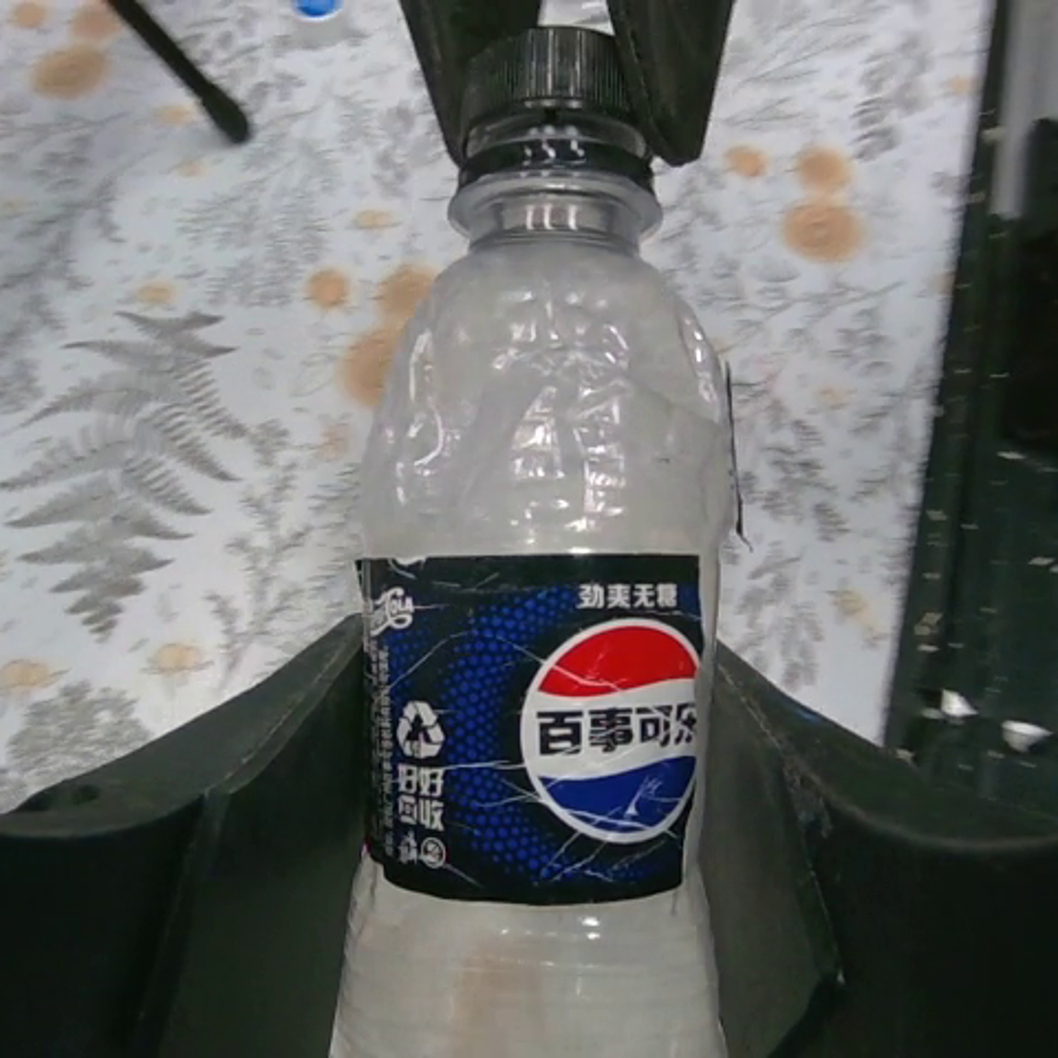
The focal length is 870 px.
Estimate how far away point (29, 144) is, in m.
0.437
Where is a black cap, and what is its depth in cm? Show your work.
Pixel: (547, 71)
Opposite edges: (462, 99), (628, 94)
Size in pixels = sqrt((628 - 462)^2 + (99 - 94)^2) = 166 px
Real size: about 2.4 cm
Depth = focal length * real size / size in pixels = 870 * 2.4 / 166 = 12.6 cm
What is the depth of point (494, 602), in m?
0.100
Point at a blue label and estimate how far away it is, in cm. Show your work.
Pixel: (534, 682)
Opposite edges: (530, 558), (537, 902)
Size in pixels = sqrt((537 - 530)^2 + (902 - 558)^2) = 344 px
Real size: about 3.9 cm
Depth = focal length * real size / size in pixels = 870 * 3.9 / 344 = 9.9 cm
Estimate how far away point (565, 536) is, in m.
0.101
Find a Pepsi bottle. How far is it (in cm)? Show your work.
Pixel: (547, 468)
Opposite edges: (364, 541), (716, 545)
Size in pixels = sqrt((716 - 364)^2 + (545 - 541)^2) = 352 px
Real size: about 4.5 cm
Depth = focal length * real size / size in pixels = 870 * 4.5 / 352 = 11.1 cm
